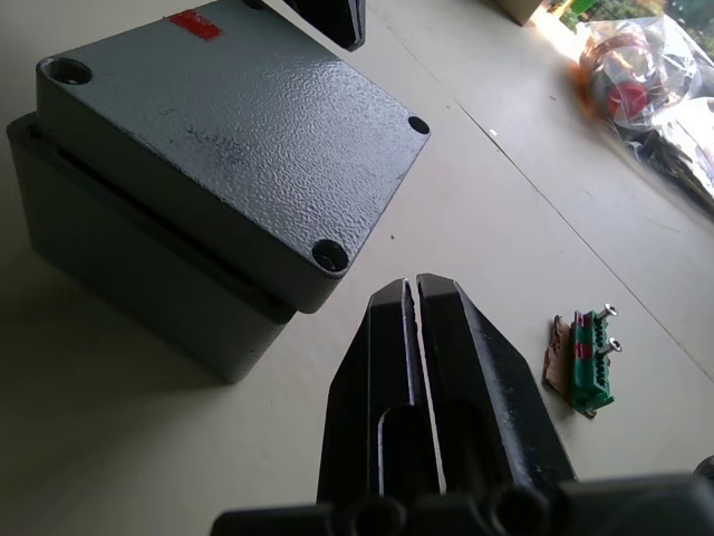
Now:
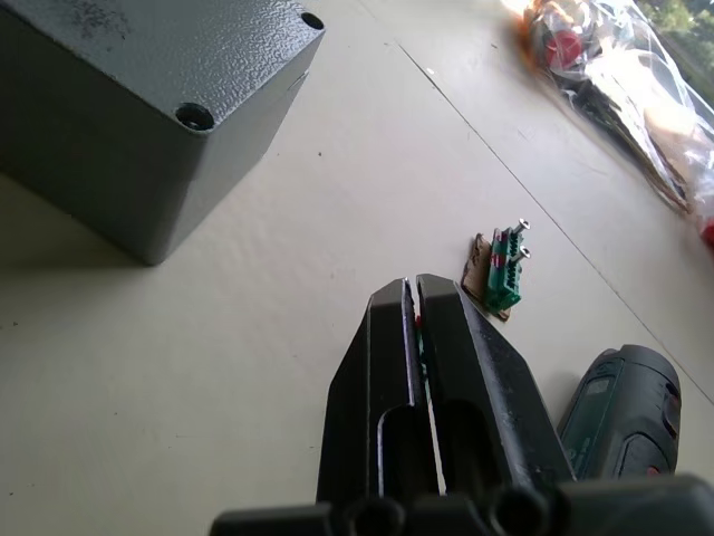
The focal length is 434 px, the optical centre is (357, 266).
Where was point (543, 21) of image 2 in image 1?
[604, 72]
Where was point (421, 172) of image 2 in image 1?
[491, 246]
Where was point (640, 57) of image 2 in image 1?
[709, 103]
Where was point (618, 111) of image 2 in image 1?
[689, 162]
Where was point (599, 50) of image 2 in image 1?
[666, 100]
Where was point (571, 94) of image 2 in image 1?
[636, 145]
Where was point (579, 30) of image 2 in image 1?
[642, 79]
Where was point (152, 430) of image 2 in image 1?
out of view
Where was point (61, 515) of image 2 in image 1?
out of view
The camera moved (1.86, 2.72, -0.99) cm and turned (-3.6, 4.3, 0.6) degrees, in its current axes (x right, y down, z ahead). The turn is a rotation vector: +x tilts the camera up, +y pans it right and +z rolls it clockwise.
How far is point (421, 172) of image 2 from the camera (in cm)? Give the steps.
Match in image 1: (491, 246)
Lens distortion: small
With the camera's turn undone = (491, 246) rotated by (3.6, -4.3, -0.6) degrees = (456, 218)
Parallax in y = 218 - 172 = 46 px
Pixels from centre = 218 - 266 = -48 px
Depth = (focal length * move down - pixels from centre * move ahead) / parallax = (434 * 2.72 - (-48) * (-0.99)) / 46 = (1180.48 - 47.52) / 46 = 1132.96 / 46 = 24.6 cm
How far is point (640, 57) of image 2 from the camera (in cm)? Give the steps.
Match in image 1: (709, 103)
Lens distortion: too large to triangulate
Depth by eye ≈ 42.9 cm
